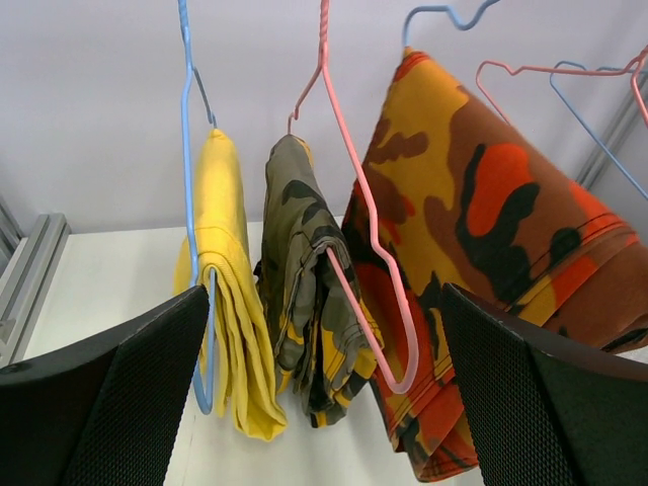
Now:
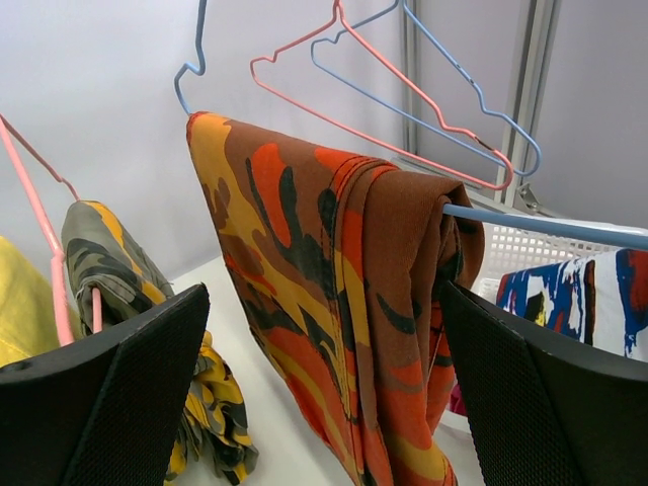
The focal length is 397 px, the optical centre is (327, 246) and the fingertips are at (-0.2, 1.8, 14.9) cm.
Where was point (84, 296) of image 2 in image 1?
[320, 250]
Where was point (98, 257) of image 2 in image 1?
[328, 215]
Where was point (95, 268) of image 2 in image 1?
[331, 229]
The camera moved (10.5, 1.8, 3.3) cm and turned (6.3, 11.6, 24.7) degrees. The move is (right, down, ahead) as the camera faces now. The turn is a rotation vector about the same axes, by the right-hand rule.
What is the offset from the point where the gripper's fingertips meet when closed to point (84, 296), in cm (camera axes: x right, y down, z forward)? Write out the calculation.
Same point in image 1: (320, 250)
Lens distortion: small
Corrected for the turn = (320, 250) rotated by (-6.3, -11.6, -24.7) degrees = (252, 313)
Parallax in x = 252 - 84 = 168 px
Pixels from centre = 252 - 327 = -75 px
Depth = (focal length * move right - pixels from centre * move ahead) / parallax = (397 * 10.5 - (-75) * 3.3) / 168 = (4168.5 - (-247.5)) / 168 = 4416 / 168 = 26.3 cm
Right of the camera ~ -16.3 cm
Down from the camera ~ 3.3 cm
Offset = (right, down, depth) - fingertips = (-16.3, 3.3, 26.3) - (-0.2, 1.8, 14.9) = (-16.1, 1.5, 11.4) cm
If I closed now, would that point be between the fingertips? no
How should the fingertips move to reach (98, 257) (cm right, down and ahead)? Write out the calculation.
Same point in image 1: (328, 215)
Lens distortion: small
Corrected for the turn = (328, 215) rotated by (-6.3, -11.6, -24.7) degrees = (245, 277)
Parallax in x = 245 - 98 = 147 px
Pixels from centre = 245 - 327 = -82 px
Depth = (focal length * move right - pixels from centre * move ahead) / parallax = (397 * 10.5 - (-82) * 3.3) / 147 = (4168.5 - (-270.6)) / 147 = 4439.1 / 147 = 30.2 cm
Right of the camera ~ -17.6 cm
Down from the camera ~ 0.9 cm
Offset = (right, down, depth) - fingertips = (-17.6, 0.9, 30.2) - (-0.2, 1.8, 14.9) = (-17.4, -0.9, 15.3) cm
If I closed now, would that point be between the fingertips? no
